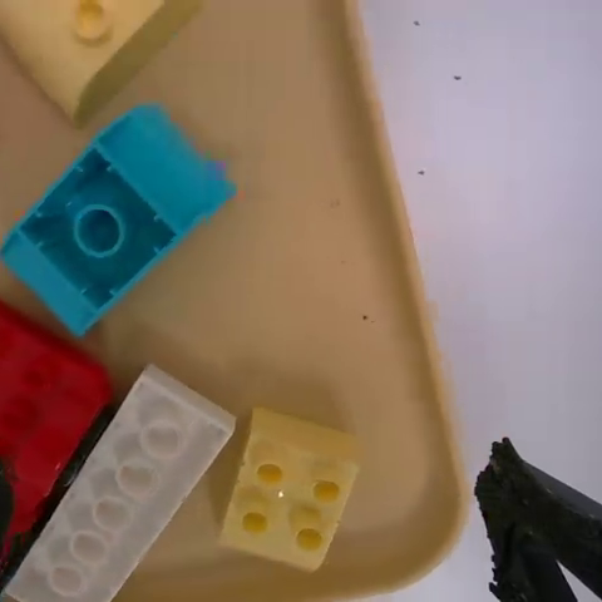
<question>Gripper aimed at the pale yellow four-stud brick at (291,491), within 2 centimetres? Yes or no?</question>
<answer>No</answer>
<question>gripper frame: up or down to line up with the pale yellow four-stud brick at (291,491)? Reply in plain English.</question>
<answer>In the tool frame, the vertical direction toward the pale yellow four-stud brick at (291,491) is down.</answer>
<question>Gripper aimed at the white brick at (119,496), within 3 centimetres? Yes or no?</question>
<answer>No</answer>
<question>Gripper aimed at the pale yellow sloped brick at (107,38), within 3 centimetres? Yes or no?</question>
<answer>No</answer>
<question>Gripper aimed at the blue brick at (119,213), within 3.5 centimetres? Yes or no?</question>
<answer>No</answer>
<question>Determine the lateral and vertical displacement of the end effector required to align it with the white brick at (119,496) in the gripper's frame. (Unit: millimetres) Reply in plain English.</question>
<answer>The alignment correction needed for the white brick at (119,496) in gripper coordinates is 37 millimetres left and 48 millimetres down.</answer>
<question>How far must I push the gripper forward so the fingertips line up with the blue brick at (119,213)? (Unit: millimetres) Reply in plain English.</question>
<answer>Ignoring sideways offset, the blue brick at (119,213) is ahead of the fingertips along the gripper's axis by 54 millimetres.</answer>
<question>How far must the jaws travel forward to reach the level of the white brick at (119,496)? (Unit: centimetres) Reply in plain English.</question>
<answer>The forward offset of the white brick at (119,496) from the gripper's fingertips along the gripper's axis is 4.1 centimetres.</answer>
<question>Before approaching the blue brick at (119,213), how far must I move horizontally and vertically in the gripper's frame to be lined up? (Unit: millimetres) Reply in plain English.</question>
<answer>To line the gripper up with the blue brick at (119,213) in its own frame, it should move 31 millimetres left and 38 millimetres up.</answer>
